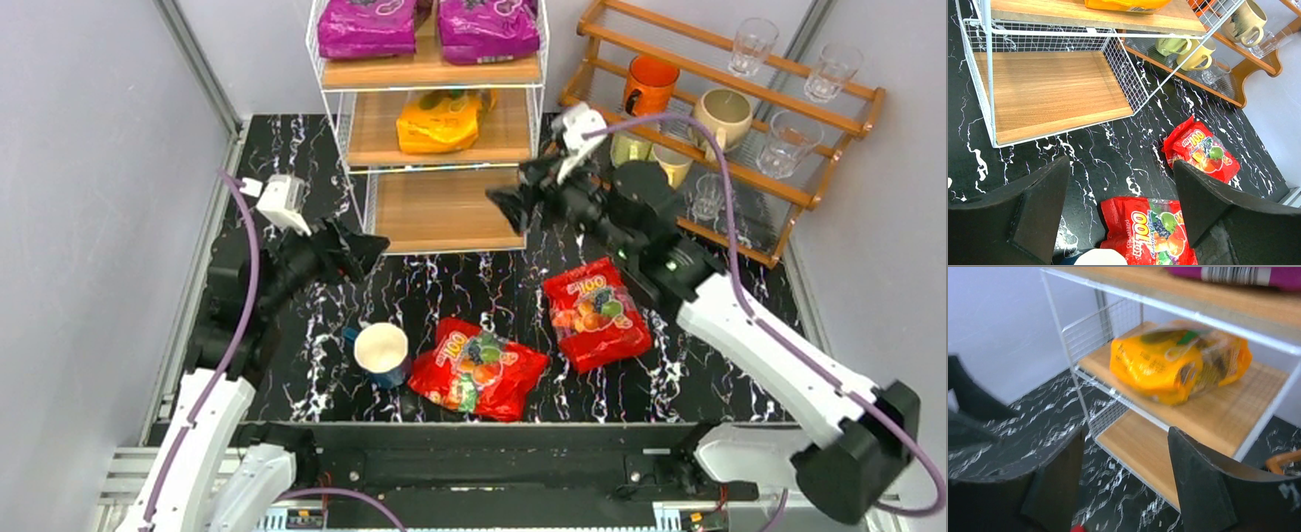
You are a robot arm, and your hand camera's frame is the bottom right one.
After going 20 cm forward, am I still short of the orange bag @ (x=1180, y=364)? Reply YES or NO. NO
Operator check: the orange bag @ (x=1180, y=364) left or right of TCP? Right
